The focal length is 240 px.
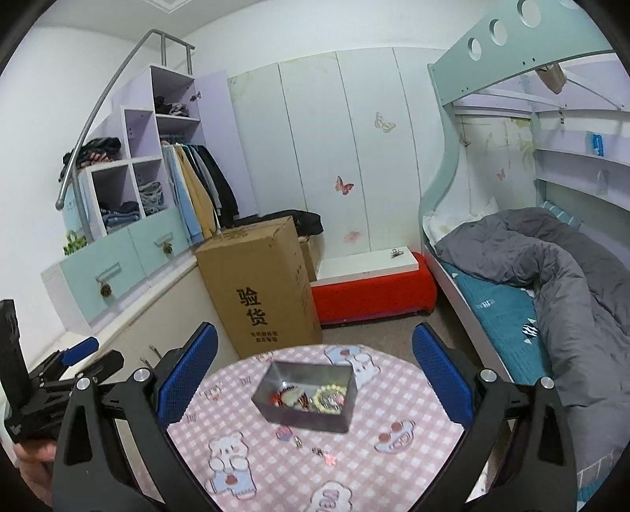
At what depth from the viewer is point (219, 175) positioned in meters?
1.396

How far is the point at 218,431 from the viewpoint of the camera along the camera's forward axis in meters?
0.319

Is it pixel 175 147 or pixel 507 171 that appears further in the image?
pixel 507 171

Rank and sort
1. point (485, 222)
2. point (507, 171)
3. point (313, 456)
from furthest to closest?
point (507, 171) → point (485, 222) → point (313, 456)

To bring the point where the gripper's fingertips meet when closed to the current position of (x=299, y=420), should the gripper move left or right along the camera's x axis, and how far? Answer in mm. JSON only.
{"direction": "left", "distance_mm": 23}

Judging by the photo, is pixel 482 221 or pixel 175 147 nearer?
pixel 175 147

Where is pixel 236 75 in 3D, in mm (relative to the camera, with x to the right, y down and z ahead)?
(-543, -1276, 1294)

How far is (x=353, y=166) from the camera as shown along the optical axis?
4.882 feet

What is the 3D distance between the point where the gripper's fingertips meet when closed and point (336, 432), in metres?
0.282

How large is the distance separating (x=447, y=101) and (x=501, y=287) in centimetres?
112.3

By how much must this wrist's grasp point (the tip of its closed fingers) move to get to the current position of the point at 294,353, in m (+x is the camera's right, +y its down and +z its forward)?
(-0.043, 0.169, 0.361)

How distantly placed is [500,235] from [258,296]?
1.326m

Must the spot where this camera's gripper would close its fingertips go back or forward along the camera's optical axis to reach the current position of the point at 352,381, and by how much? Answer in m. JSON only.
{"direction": "forward", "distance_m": 0.199}

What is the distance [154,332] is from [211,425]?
0.602 meters

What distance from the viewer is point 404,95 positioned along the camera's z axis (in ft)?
4.092

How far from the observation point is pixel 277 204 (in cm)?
164.3

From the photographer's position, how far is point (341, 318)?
151.4 centimetres

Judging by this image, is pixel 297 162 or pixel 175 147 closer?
pixel 175 147

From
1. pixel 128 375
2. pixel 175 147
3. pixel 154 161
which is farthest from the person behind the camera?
pixel 175 147

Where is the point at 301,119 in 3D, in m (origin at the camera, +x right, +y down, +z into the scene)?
(-0.080, -0.889, 1.400)

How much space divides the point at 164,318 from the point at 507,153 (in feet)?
7.569

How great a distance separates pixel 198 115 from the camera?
133.7 centimetres

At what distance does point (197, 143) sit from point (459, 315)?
190.1cm

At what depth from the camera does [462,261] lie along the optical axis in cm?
109.7

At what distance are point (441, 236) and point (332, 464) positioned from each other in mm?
1390

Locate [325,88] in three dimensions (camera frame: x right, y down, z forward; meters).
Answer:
(0.075, -1.084, 1.300)

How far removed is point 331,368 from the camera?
359mm
